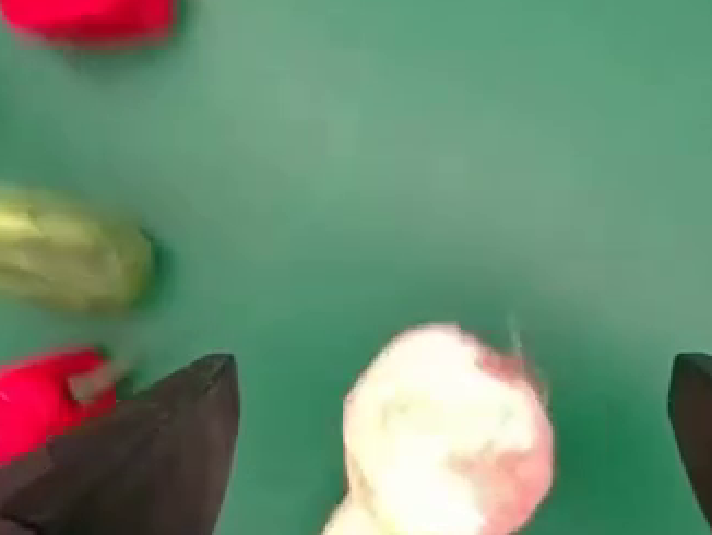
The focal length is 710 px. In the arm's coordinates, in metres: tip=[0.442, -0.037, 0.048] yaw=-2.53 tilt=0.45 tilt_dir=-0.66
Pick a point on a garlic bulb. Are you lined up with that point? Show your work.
Garlic bulb: at (440, 455)
Going straight down, the gripper lands at: (462, 379)
Offset right in the image ≈ -0.003 m
Offset up in the image ≈ -0.013 m
Image right, in the arm's axes = (cos(yaw), sin(yaw)) = (cos(-2.53), sin(-2.53)) = (-0.819, -0.574)
Image up, in the arm's axes = (-sin(yaw), cos(yaw)) = (0.574, -0.819)
Move = offset right × image right + offset up × image up = -0.003 × (-0.819, -0.574) + (-0.013) × (0.574, -0.819) = (-0.005, 0.012) m
New position = tip + move = (0.442, -0.037) + (-0.005, 0.012) = (0.437, -0.025) m
Length of the move = √((-0.005)² + 0.012²) = 0.013 m
Lined up (within 0.02 m)? 0.013 < 0.02, so yes
